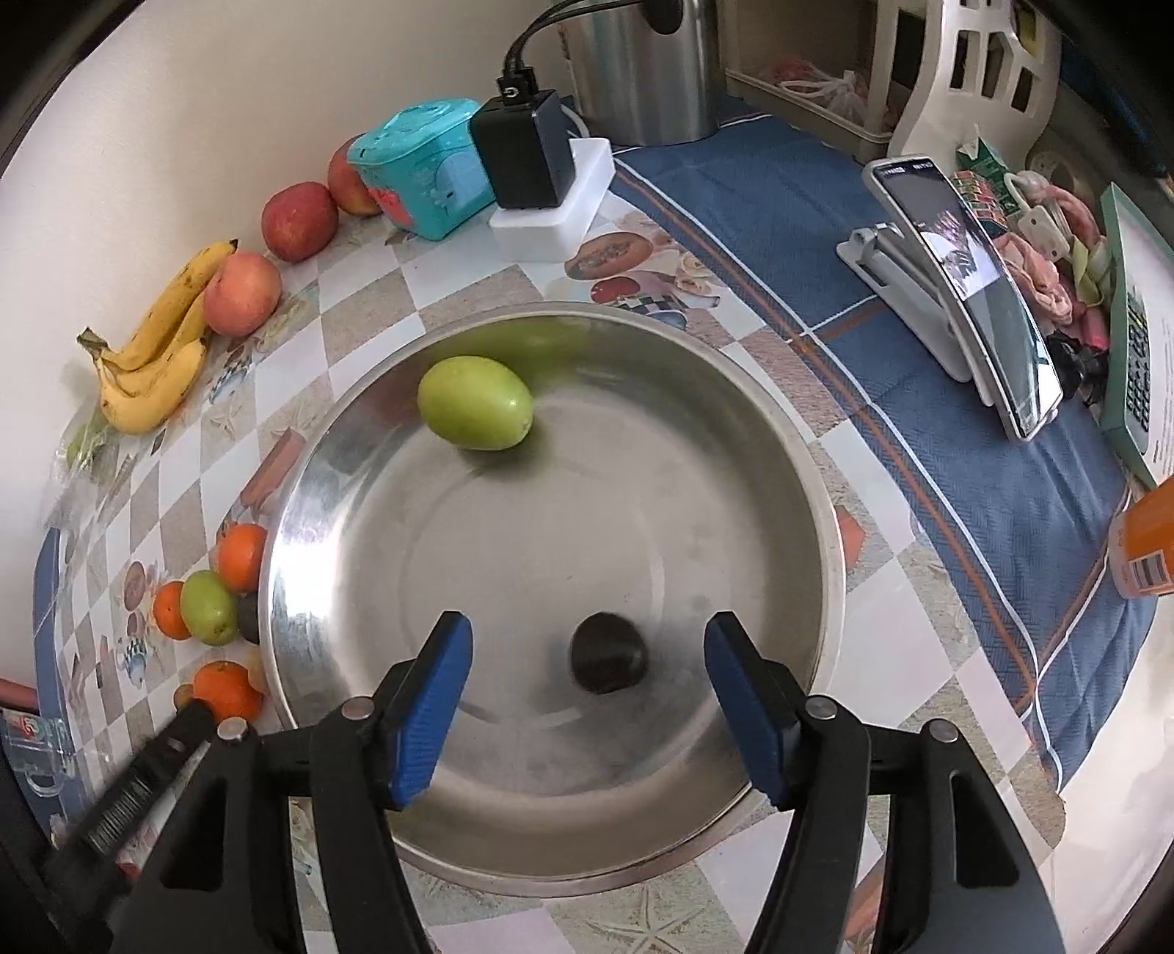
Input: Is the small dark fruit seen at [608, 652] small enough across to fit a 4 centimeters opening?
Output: Yes.
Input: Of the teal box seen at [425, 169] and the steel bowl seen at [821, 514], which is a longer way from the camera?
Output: teal box
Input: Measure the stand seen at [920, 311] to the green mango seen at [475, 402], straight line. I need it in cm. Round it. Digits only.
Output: 24
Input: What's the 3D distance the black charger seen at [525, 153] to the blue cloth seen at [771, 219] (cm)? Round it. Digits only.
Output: 15
